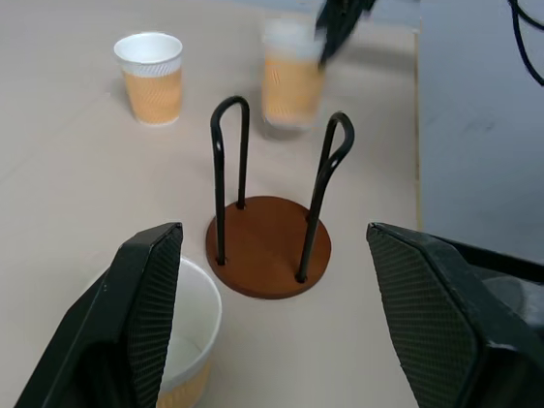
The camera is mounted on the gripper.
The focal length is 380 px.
(1) Guess how far the cup at [149, 56] is from the lens.
1: 21.1 cm
2: 42.0 cm
3: 15.0 cm
4: 29.7 cm
Solution: 2
(2) Edge to edge, how wide is the cup at [149, 56]?
1: 12.8 cm
2: 6.3 cm
3: 53.9 cm
4: 26.3 cm
Solution: 2
(3) What distance separates the holder at [267, 265] from the cup at [149, 56]?
1: 50.0 cm
2: 26.9 cm
Solution: 2
(4) For this image, determine the depth of the holder.
1: 20.6 cm
2: 13.9 cm
3: 30.4 cm
4: 9.4 cm
Solution: 3
